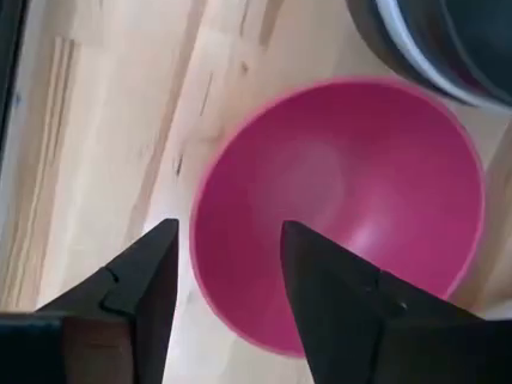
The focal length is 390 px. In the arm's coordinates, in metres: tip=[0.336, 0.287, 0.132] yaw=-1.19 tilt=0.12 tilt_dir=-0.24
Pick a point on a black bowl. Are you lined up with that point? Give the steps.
Black bowl: pixel (492, 19)
Spot straight below the gripper: (202, 145)
Offset right in the picture ≈ 0.180 m
Offset up in the picture ≈ 0.078 m
Picture right, in the arm's axes = (cos(yaw), sin(yaw)) = (cos(-1.19), sin(-1.19)) = (0.372, -0.928)
Picture up, in the arm's axes = (-sin(yaw), cos(yaw)) = (0.928, 0.372)
Move = offset right × picture right + offset up × picture up = 0.180 × (0.372, -0.928) + 0.078 × (0.928, 0.372) = (0.139, -0.138) m
New position = tip + move = (0.336, 0.287) + (0.139, -0.138) = (0.475, 0.149) m
Distance to move = √(0.139² + (-0.138)²) = 0.196 m
Lined up (within 0.02 m)? 0.196 ≥ 0.02, so no
